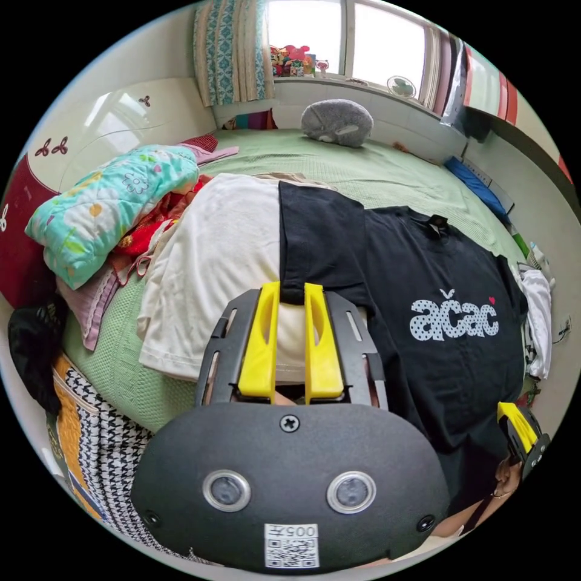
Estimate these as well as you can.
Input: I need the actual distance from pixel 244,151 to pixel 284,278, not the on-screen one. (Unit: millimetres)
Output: Straight line: 948 mm.
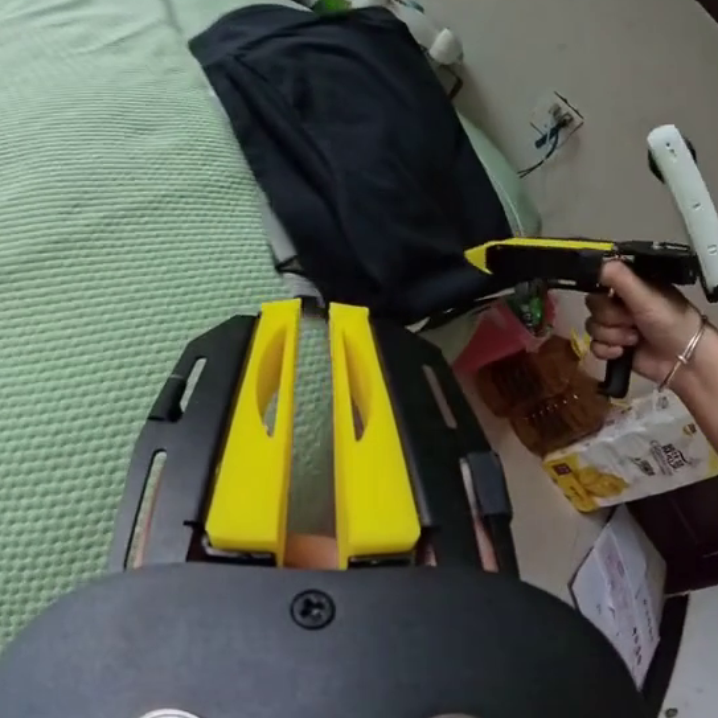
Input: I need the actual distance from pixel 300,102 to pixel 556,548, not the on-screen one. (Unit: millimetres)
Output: Straight line: 1491 mm.
